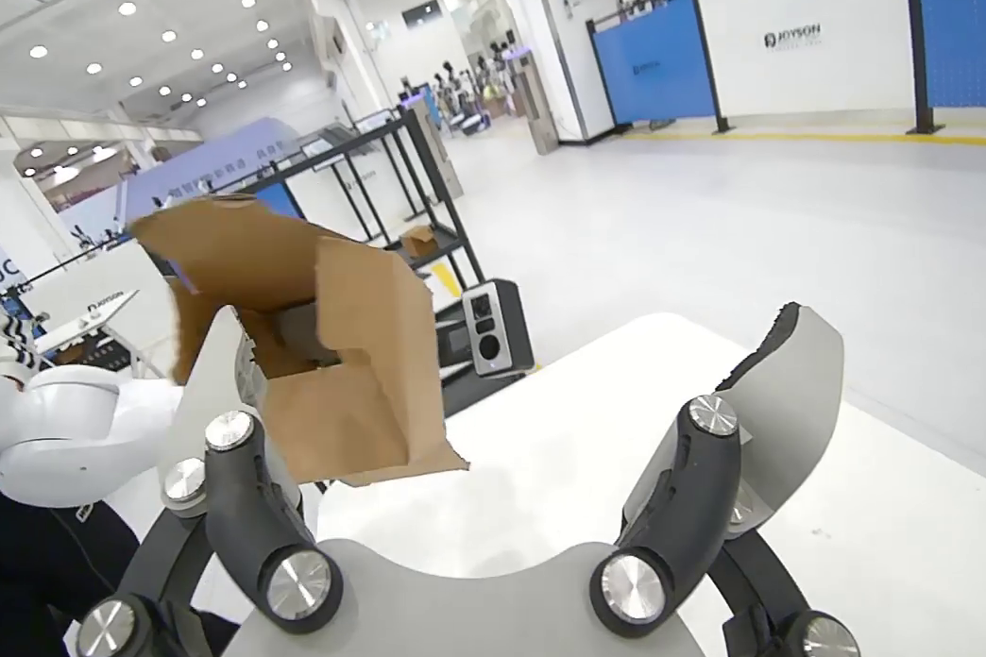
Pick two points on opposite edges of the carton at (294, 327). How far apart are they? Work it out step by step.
Real size ≈ 9.7 cm
Edges: (270, 211), (326, 480)
Apparent size = sqrt((326 - 270)^2 + (480 - 211)^2) = 275 px
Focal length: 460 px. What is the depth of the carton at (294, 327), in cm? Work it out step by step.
Distance from the camera = focal length * real size / apparent size = 460 * 9.7 / 275 = 16.2 cm
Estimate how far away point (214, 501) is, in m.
0.075
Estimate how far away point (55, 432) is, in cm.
41.8
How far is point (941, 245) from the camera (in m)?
1.466
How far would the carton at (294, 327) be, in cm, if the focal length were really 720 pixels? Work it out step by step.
Distance from the camera = focal length * real size / apparent size = 720 * 9.7 / 275 = 25.4 cm
